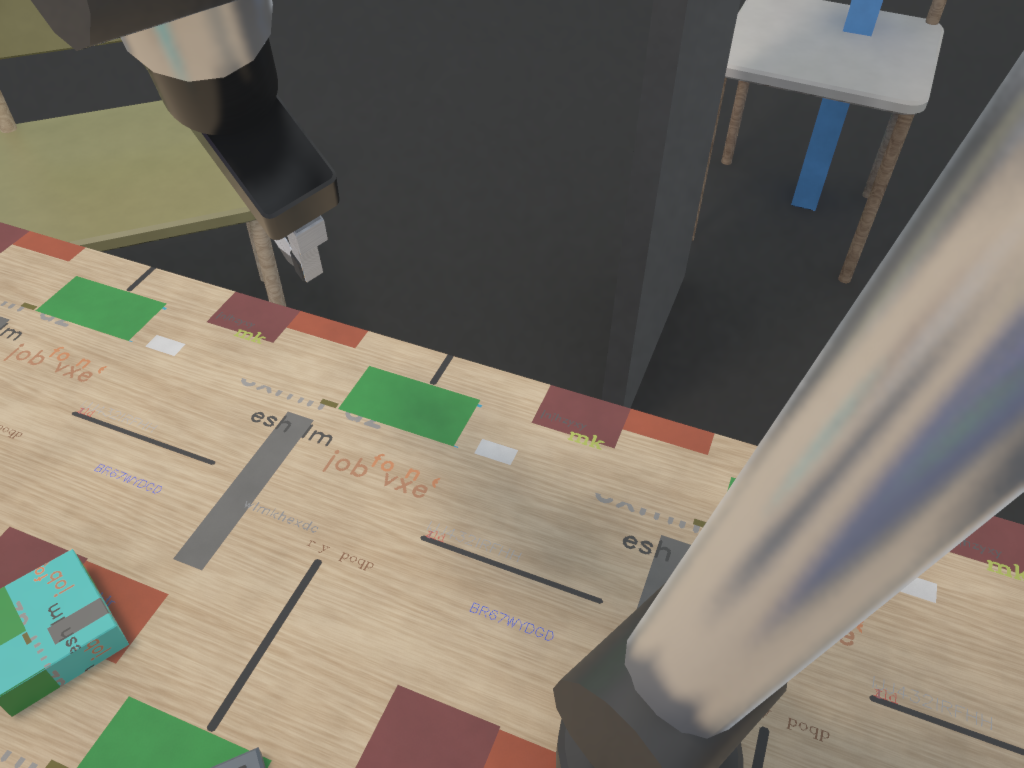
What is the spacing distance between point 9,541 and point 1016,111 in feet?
2.346

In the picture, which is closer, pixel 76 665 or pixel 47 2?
pixel 47 2

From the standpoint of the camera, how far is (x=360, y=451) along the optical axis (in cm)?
72.7

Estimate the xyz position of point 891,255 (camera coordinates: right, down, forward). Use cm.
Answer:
(9.6, -3.3, 21.7)

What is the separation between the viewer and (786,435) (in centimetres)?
26.5

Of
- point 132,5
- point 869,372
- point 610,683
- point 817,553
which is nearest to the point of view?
point 869,372

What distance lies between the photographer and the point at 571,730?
0.479 meters

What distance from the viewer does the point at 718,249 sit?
209.7cm

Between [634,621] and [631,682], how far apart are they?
4.5 centimetres

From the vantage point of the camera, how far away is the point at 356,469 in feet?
2.342

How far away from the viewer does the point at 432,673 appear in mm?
593

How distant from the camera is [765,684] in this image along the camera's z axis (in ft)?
1.164

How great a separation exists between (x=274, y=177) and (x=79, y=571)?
0.359 m

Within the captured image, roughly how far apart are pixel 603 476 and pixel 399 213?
5.249ft

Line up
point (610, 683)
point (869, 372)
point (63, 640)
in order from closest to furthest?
point (869, 372), point (610, 683), point (63, 640)

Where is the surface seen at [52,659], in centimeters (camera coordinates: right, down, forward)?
(-30.4, 18.2, 56.7)

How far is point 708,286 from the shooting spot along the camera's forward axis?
200.0 cm

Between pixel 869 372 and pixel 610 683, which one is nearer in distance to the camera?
pixel 869 372

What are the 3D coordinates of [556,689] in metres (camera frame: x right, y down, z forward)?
(0.024, 0.165, 0.464)

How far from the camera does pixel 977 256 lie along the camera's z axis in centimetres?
18.2

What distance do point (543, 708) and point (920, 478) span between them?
41.1 centimetres

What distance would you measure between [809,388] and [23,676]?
54.2 cm
